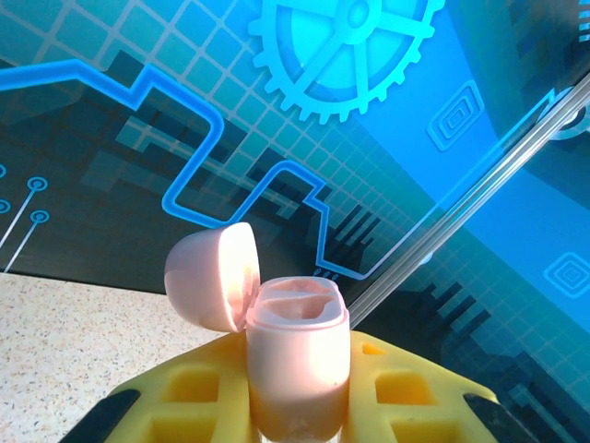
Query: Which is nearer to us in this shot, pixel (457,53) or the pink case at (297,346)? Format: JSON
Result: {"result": "pink case at (297,346)"}
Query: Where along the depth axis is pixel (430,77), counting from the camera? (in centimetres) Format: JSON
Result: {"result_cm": 57.0}
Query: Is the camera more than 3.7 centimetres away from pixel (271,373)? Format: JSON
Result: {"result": true}
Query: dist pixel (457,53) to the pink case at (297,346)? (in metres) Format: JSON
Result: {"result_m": 0.632}
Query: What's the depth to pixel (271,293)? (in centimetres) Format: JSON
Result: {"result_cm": 8.2}
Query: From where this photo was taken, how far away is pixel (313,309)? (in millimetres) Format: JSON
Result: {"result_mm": 80}
